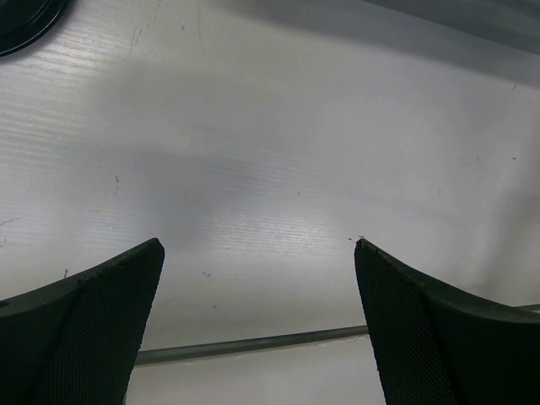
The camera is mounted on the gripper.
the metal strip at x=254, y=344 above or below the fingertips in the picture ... Below.
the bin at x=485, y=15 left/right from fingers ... Right by 21.5 cm.
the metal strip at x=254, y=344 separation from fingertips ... 26.3 cm.
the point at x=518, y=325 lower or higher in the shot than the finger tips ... Lower.
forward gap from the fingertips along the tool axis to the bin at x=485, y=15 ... 26.8 cm.
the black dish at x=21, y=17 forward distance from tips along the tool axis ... 13.0 cm.
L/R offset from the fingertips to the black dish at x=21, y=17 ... Left by 14.4 cm.
